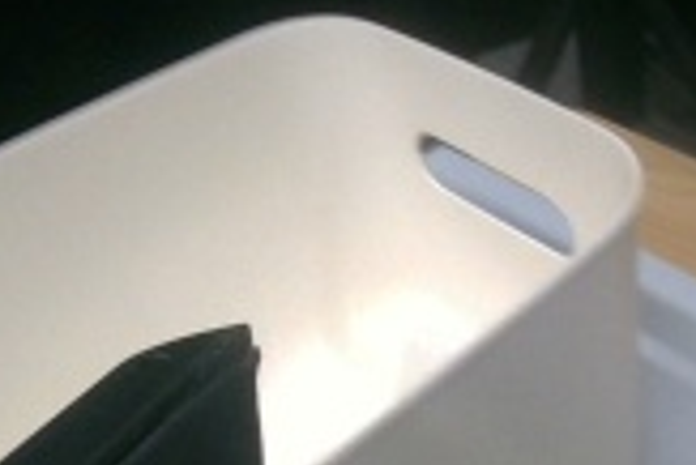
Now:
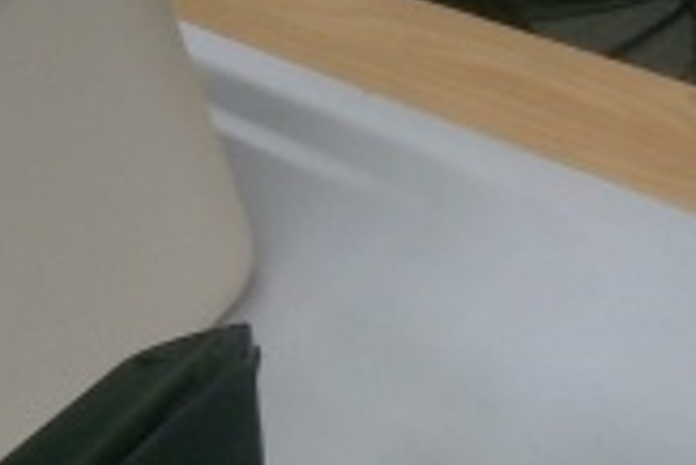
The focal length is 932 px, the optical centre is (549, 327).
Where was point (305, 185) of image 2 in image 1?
[667, 392]
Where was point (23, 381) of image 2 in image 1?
out of view
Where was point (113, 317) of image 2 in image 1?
out of view
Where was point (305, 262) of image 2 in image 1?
out of view
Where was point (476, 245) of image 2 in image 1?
out of view
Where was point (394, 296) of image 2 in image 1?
out of view
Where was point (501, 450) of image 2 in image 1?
out of view
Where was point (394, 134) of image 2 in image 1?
out of view
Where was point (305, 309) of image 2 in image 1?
out of view
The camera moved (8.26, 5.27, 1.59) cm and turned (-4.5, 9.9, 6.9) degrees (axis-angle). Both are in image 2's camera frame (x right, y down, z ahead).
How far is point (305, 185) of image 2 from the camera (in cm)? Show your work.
Match in image 1: (667, 392)
Lens distortion: small
With the camera's turn undone = (667, 392) rotated by (4.5, -9.9, -6.9) degrees = (508, 314)
Disparity in x = 508 - 305 = 203 px
Pixels from centre = 508 - 549 = -41 px
Depth = (focal length * move right - pixels from centre * move ahead) / disparity = (932 * 8.26 - (-41) * 1.59) / 203 = (7698.32 - (-65.19)) / 203 = 7763.51 / 203 = 38.2 cm
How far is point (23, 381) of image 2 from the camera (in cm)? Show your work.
Match in image 1: out of view, so can't triangulate
Estimated depth ≈ 25.9 cm
